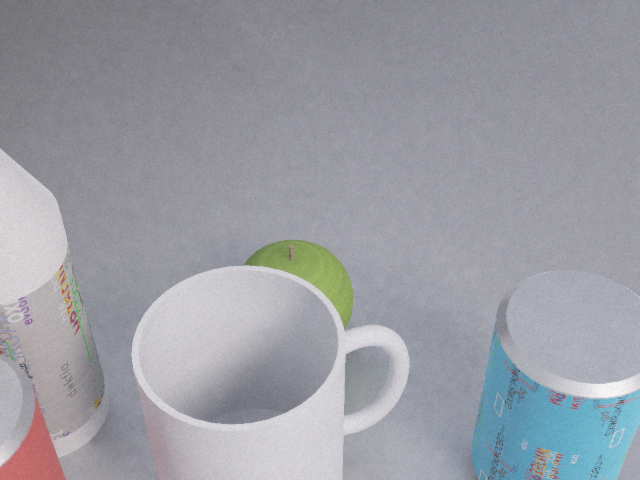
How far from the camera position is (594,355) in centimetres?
39.6

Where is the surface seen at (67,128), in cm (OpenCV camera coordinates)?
(-18.9, -8.3, 69.5)

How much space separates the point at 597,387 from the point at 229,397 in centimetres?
19.8

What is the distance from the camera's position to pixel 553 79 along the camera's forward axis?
0.739m

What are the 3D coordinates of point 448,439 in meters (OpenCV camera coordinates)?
(0.069, 0.106, 0.495)

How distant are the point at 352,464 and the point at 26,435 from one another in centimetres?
17.9

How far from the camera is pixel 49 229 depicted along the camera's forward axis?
1.334ft

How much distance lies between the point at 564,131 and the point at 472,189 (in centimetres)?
10.1

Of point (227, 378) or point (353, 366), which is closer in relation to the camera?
point (227, 378)

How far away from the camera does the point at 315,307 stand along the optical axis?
1.397ft

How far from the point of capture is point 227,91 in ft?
2.391

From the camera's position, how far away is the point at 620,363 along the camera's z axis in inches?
15.45

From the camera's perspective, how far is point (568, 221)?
0.619 metres

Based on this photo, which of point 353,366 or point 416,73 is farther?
point 416,73

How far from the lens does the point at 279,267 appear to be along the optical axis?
19.72 inches

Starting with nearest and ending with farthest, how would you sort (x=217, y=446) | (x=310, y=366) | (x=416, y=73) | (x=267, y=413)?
(x=217, y=446), (x=310, y=366), (x=267, y=413), (x=416, y=73)

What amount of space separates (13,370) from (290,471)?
0.125 meters
